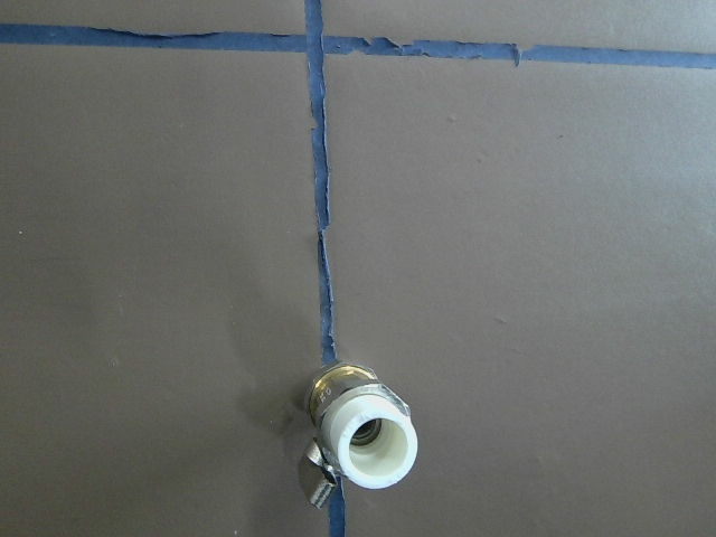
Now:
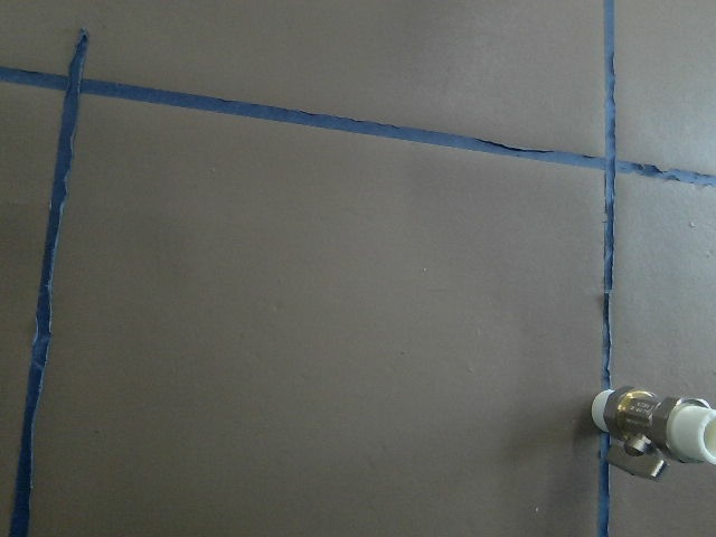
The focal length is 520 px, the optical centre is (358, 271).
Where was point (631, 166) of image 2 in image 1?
[350, 42]
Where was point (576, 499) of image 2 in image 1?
[295, 511]
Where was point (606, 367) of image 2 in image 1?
[328, 333]
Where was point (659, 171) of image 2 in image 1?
[396, 46]
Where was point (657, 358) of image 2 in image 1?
[406, 311]
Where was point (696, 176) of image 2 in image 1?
[457, 46]
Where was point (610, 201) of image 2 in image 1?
[318, 99]
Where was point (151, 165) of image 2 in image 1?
out of view
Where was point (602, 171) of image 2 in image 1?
[302, 55]
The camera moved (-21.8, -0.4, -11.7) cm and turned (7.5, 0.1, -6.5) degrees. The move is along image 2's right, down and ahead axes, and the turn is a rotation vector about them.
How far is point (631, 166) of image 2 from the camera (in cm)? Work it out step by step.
Same point in image 1: (350, 42)
Lens distortion: small
With the camera's turn undone = (350, 42) rotated by (-7.5, -0.1, 6.5) degrees = (371, 120)
Parallax in x = 371 - 631 = -260 px
Pixels from centre = 371 - 358 = 13 px
Depth = (focal length * move right - pixels from centre * move ahead) / parallax = (520 * (-21.8) - 13 * (-11.7)) / (-260) = (-11336 - (-152.1)) / (-260) = -11183.9 / (-260) = 43.0 cm
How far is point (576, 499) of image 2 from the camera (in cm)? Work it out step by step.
Same point in image 1: (295, 511)
Lens distortion: small
With the camera's turn undone = (295, 511) rotated by (-7.5, -0.1, 6.5) degrees = (257, 590)
Parallax in x = 257 - 576 = -319 px
Pixels from centre = 257 - 358 = -101 px
Depth = (focal length * move right - pixels from centre * move ahead) / parallax = (520 * (-21.8) - (-101) * (-11.7)) / (-319) = (-11336 - 1181.7) / (-319) = -12517.7 / (-319) = 39.2 cm
